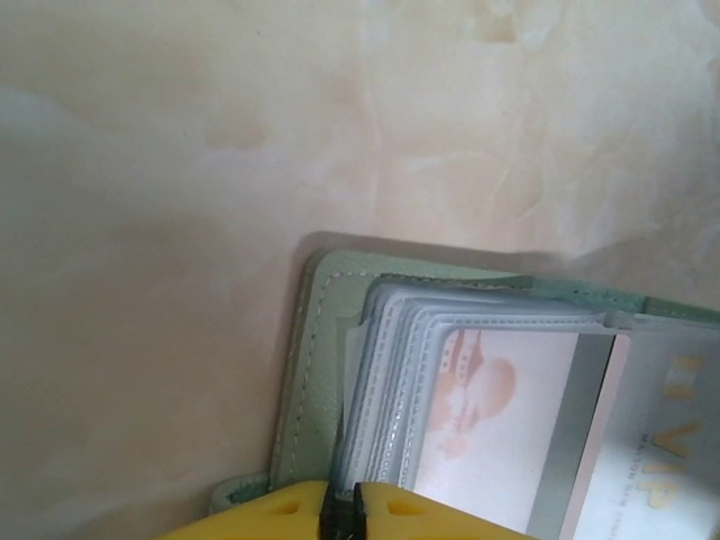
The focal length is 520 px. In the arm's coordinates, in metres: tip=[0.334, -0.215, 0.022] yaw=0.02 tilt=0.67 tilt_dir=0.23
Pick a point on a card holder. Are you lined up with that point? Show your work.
Card holder: pixel (310, 379)
Where the gripper would land, going straight down: (343, 505)
Error right in the image ≈ -0.003 m
Error up in the image ≈ 0.024 m
Image right, in the arm's axes = (cos(yaw), sin(yaw)) = (cos(0.02), sin(0.02)) = (1.000, 0.020)
Image up, in the arm's axes = (-sin(yaw), cos(yaw)) = (-0.020, 1.000)
Move = error right × image right + error up × image up = -0.003 × (1.000, 0.020) + 0.024 × (-0.020, 1.000) = (-0.003, 0.024) m
Goal = tip + move = (0.334, -0.215) + (-0.003, 0.024) = (0.331, -0.191) m
Distance to move = √((-0.003)² + 0.024²) = 0.024 m
Lined up (within 0.02 m)? 0.024 ≥ 0.02, so no
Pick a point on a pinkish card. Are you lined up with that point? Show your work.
Pinkish card: pixel (505, 419)
Where the gripper would land, going straight down: (343, 505)
Error right in the image ≈ 0.037 m
Error up in the image ≈ 0.008 m
Image right, in the arm's axes = (cos(yaw), sin(yaw)) = (cos(0.02), sin(0.02)) = (1.000, 0.020)
Image up, in the arm's axes = (-sin(yaw), cos(yaw)) = (-0.020, 1.000)
Move = error right × image right + error up × image up = 0.037 × (1.000, 0.020) + 0.008 × (-0.020, 1.000) = (0.037, 0.009) m
Goal = tip + move = (0.334, -0.215) + (0.037, 0.009) = (0.371, -0.206) m
Distance to move = √(0.037² + 0.009²) = 0.038 m
Lined up (within 0.02 m)? 0.038 ≥ 0.02, so no
